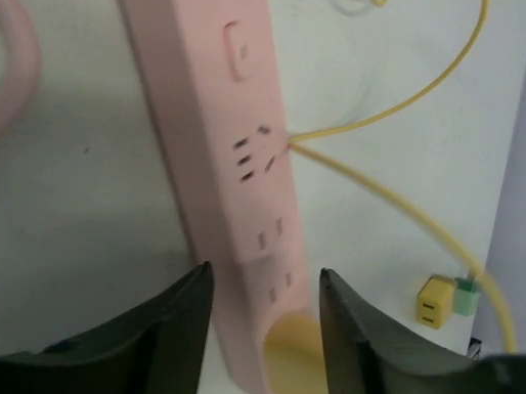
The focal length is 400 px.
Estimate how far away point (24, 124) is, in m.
0.115
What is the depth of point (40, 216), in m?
0.123
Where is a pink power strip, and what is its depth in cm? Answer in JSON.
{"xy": [202, 35], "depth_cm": 12.0}
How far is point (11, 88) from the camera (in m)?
0.104
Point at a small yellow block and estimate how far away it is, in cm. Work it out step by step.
Pixel: (436, 296)
Edges: (432, 326), (438, 276)
Apparent size = sqrt((438 - 432)^2 + (326 - 276)^2) = 50 px
Physical size ≈ 5.3 cm
Depth = focal length * physical size / apparent size = 400 * 5.3 / 50 = 42.4 cm
